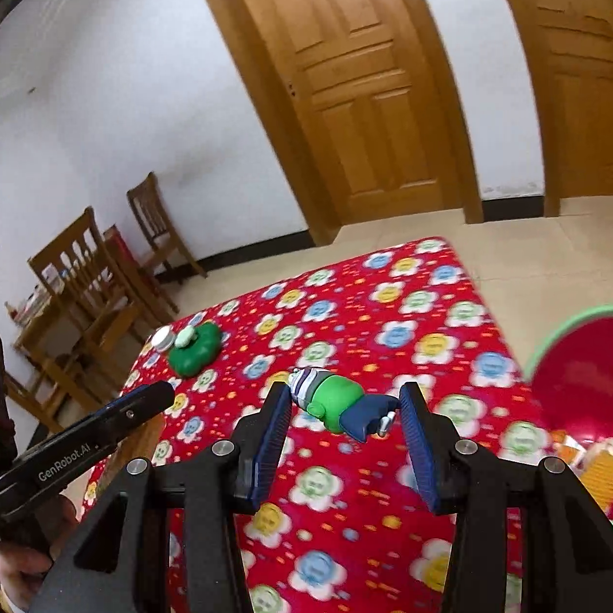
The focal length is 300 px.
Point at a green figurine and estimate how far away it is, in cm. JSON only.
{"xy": [339, 402], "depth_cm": 10.6}
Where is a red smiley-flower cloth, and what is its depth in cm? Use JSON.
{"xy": [344, 534], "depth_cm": 16.9}
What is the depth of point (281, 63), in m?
1.206
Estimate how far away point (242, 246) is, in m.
1.918
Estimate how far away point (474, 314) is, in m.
0.280
